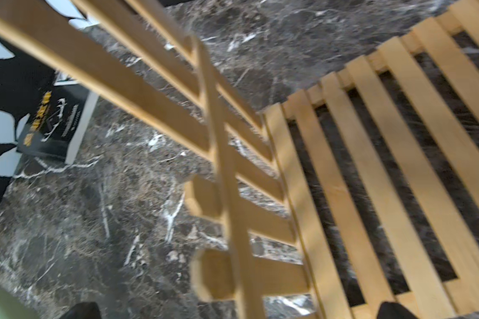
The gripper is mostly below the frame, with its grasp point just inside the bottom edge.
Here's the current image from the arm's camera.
From where the picture was taken, the rack at pixel column 448, row 153 is about 22.0 cm away.
The lateral move that lines the hand up with the rack at pixel column 448, row 153 is 16.3 cm right.
